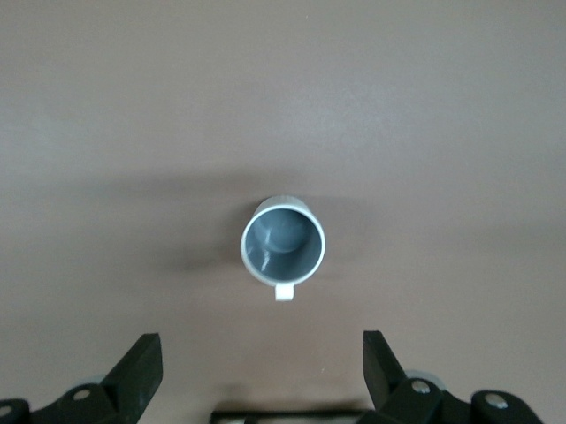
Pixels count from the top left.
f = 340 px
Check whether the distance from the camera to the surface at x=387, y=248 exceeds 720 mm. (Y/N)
N
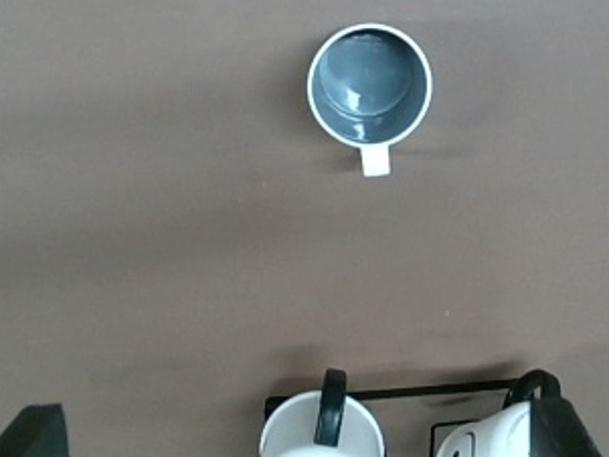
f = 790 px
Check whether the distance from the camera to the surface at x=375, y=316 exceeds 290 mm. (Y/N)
Y
